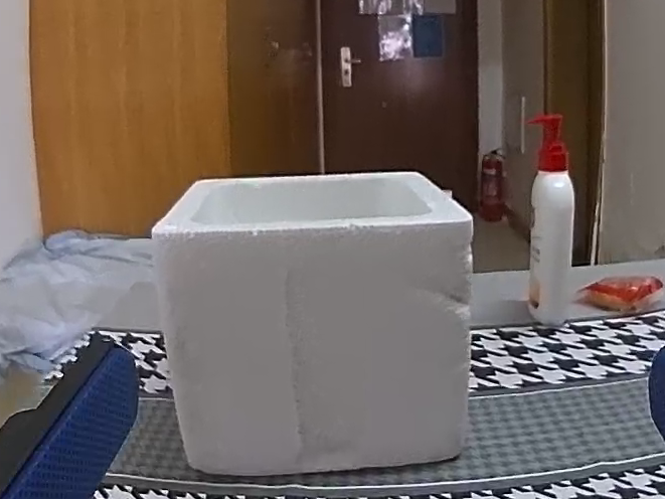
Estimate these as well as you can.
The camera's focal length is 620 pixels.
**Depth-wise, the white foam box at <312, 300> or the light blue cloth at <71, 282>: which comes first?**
white foam box

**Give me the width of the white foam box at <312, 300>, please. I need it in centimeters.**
17.4

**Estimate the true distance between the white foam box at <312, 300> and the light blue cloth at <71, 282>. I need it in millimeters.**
1248

